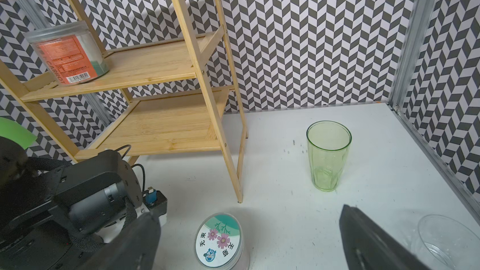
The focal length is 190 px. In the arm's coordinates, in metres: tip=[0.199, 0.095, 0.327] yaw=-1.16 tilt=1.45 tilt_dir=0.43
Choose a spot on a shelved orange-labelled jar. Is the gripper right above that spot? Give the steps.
Shelved orange-labelled jar: at (68, 59)
Going straight down, the gripper lands: below the image
Error right in the image ≈ -0.279 m
Error up in the image ≈ 0.249 m
Image right, in the arm's axes = (cos(yaw), sin(yaw)) = (cos(-1.16), sin(-1.16)) = (0.399, -0.917)
Image up, in the arm's axes = (-sin(yaw), cos(yaw)) = (0.917, 0.399)
Move = error right × image right + error up × image up = -0.279 × (0.399, -0.917) + 0.249 × (0.917, 0.399) = (0.117, 0.355) m
New position = tip + move = (0.199, 0.095) + (0.117, 0.355) = (0.316, 0.450) m
Distance to move = √(0.117² + 0.355²) = 0.374 m
Lined up (within 0.02 m)? 0.374 ≥ 0.02, so no
